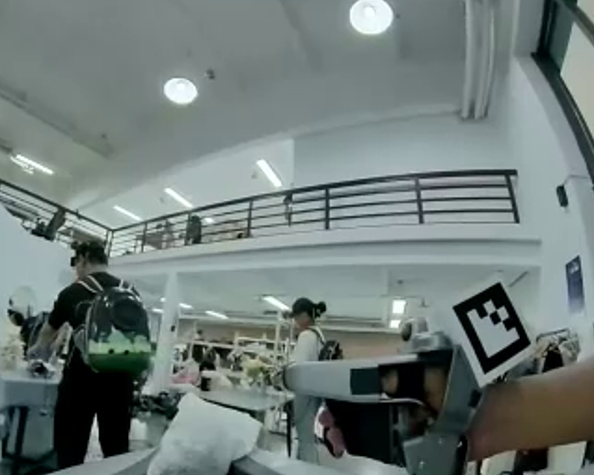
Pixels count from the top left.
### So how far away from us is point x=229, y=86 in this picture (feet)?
20.3 feet

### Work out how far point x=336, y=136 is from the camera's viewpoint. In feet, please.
19.8 feet

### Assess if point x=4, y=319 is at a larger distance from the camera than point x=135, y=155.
no

